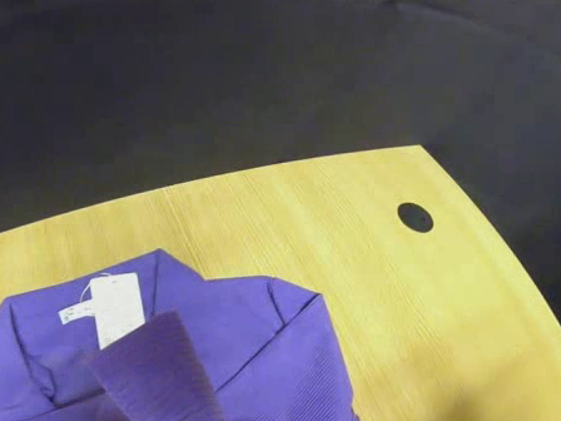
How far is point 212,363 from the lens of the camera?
332 millimetres

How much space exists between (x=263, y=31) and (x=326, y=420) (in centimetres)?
40.0

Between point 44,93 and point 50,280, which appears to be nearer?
point 44,93

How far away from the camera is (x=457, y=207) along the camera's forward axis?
1.920ft

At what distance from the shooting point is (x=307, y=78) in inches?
16.61

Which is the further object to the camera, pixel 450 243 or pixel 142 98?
pixel 450 243

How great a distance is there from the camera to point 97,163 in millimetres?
405

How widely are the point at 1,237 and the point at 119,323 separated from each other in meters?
0.213

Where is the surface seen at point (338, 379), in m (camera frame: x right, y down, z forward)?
(0.060, 0.175, 0.344)

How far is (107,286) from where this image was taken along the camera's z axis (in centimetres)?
37.1

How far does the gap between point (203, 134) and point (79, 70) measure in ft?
0.592

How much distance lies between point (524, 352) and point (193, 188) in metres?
0.495

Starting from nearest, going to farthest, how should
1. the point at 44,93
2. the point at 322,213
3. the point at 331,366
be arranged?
1. the point at 44,93
2. the point at 331,366
3. the point at 322,213

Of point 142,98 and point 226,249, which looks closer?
point 142,98

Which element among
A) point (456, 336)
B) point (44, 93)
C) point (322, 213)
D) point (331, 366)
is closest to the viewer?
point (44, 93)

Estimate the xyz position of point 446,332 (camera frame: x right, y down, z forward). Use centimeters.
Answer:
(19.9, 14.8, 42.0)

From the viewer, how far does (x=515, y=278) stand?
0.515 meters

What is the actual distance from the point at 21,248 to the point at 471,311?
553mm

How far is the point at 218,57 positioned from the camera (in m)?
0.348

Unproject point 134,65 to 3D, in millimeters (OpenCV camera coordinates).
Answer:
(-116, -149, 312)

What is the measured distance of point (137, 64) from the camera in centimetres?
31.2

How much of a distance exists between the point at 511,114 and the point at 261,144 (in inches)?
16.68

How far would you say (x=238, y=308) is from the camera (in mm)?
381
